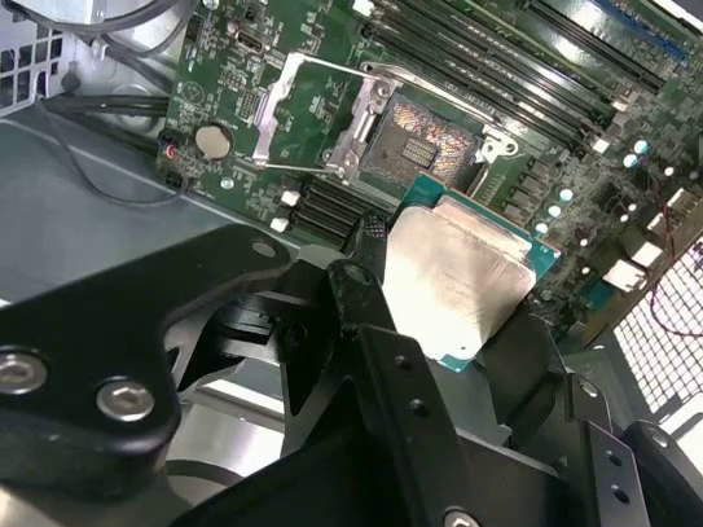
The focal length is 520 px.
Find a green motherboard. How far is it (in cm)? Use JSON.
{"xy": [562, 113], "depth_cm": 29.3}
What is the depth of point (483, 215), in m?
0.143
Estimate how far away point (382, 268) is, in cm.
12.3
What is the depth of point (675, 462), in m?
0.106
